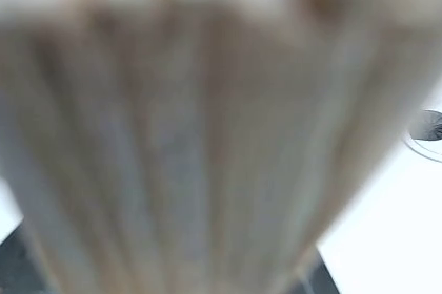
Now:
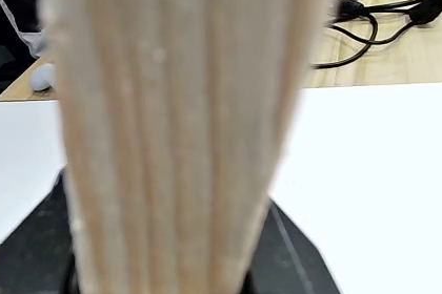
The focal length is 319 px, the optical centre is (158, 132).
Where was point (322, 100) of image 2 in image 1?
hidden
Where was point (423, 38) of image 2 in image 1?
out of view
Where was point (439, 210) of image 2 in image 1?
hidden
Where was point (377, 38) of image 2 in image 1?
hidden
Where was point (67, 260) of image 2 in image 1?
on the gripper
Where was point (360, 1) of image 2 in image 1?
out of view
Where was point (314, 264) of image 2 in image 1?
on the gripper
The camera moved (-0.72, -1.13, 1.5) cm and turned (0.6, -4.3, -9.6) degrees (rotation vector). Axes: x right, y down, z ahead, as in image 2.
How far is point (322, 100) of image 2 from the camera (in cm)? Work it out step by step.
In image 1: hidden, so can't triangulate
Depth by eye ≈ 30.0 cm
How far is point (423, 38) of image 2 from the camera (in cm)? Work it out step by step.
In image 1: out of view, so can't triangulate
Depth by eye ≈ 31.3 cm
